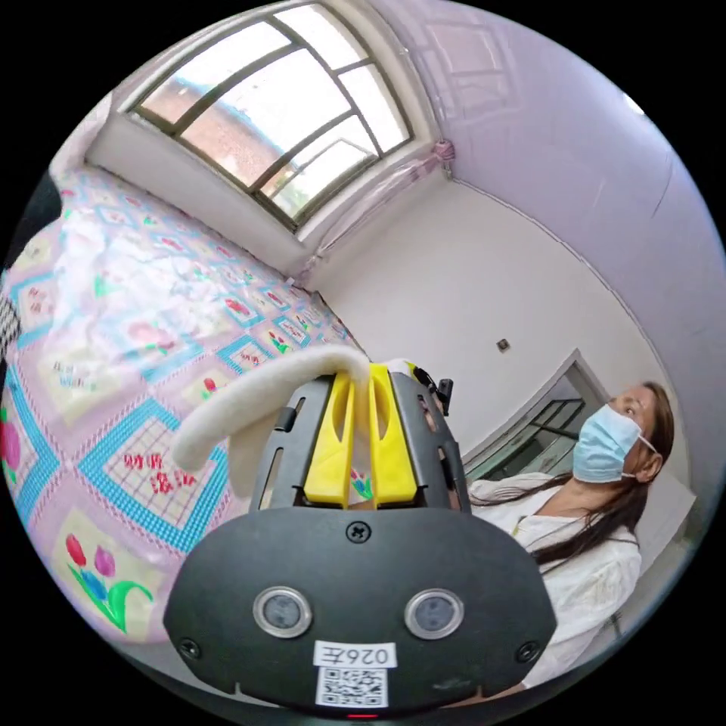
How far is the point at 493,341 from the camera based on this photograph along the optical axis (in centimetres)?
129.3

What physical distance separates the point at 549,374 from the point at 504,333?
1.403 ft

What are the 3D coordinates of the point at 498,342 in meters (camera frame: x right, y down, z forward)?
(0.893, -0.180, 1.277)

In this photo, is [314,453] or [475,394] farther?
[475,394]

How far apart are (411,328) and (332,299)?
825 millimetres

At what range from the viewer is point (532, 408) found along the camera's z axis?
1.12m

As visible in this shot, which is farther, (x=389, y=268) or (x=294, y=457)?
(x=389, y=268)

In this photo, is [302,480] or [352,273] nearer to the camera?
[302,480]

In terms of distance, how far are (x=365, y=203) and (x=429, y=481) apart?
1.98m

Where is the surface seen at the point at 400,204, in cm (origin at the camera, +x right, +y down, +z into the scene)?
(29.8, -148.2, 156.3)

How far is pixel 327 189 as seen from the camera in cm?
139.3

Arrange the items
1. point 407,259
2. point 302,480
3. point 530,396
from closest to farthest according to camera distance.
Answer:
1. point 302,480
2. point 530,396
3. point 407,259

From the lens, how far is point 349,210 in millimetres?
1491

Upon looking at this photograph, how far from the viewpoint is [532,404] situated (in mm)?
1125

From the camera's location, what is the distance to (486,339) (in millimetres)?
1315

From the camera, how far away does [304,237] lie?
59.86 inches

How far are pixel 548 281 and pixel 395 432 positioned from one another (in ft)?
5.90

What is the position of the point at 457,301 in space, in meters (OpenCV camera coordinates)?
(0.660, -0.496, 1.423)

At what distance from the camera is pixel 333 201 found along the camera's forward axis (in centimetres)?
144.3

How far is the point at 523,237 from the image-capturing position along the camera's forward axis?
120.8 cm

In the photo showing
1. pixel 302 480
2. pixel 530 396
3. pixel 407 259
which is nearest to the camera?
pixel 302 480

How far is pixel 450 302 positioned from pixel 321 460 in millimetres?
1597

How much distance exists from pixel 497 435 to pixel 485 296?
966 mm
